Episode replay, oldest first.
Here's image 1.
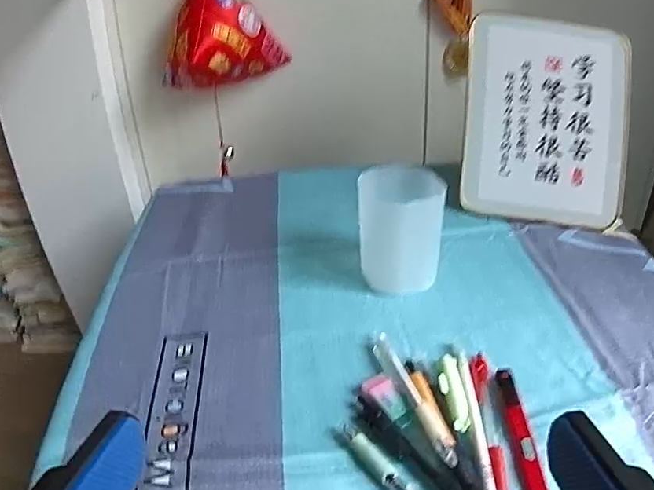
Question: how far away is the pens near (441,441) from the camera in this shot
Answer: About 288 mm.

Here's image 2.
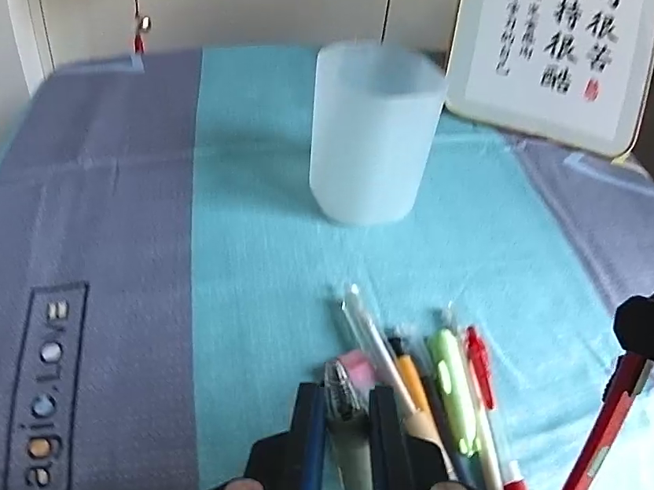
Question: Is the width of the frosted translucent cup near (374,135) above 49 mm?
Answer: Yes.

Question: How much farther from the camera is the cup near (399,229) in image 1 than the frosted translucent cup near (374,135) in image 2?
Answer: 140 mm.

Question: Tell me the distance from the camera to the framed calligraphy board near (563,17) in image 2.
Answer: About 350 mm.

